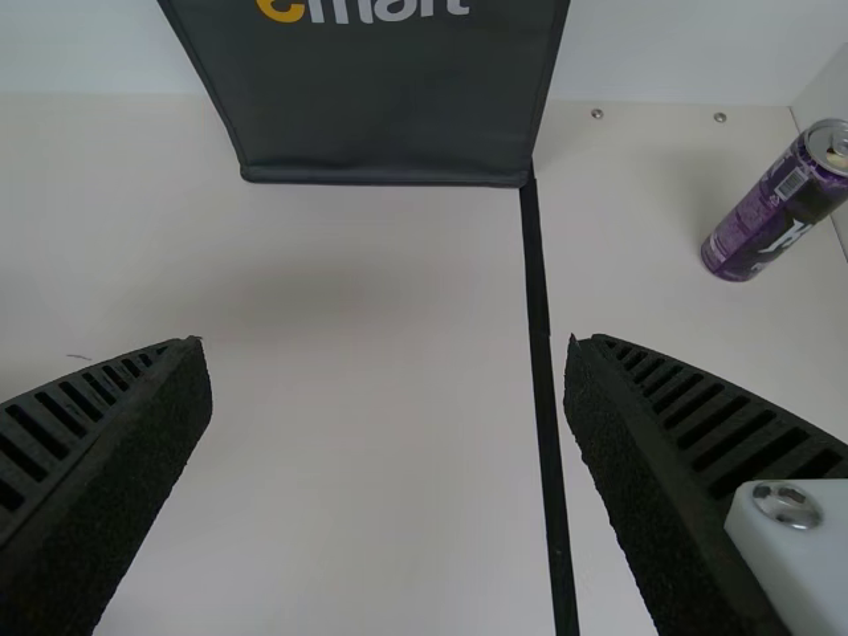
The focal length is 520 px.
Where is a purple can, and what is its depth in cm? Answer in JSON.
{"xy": [802, 188], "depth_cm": 38.2}
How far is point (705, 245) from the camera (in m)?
0.498
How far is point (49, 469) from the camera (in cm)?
7.2
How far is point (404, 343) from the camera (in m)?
0.464
